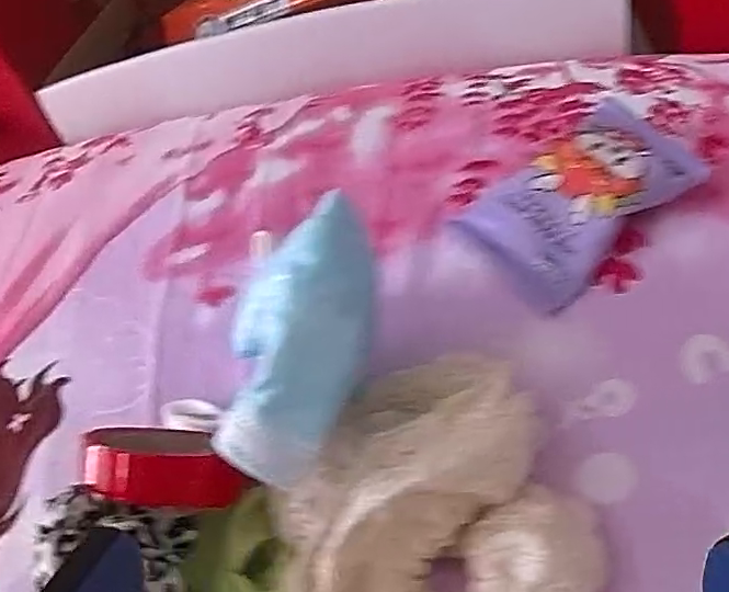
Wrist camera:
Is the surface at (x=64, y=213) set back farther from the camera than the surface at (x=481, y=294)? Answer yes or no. Yes
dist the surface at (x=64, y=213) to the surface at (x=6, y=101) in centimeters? 15.7cm
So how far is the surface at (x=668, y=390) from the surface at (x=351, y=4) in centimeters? 29.9cm
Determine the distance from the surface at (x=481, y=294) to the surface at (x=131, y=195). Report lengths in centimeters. 21.9cm
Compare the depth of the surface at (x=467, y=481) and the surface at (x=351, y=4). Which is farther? The surface at (x=351, y=4)
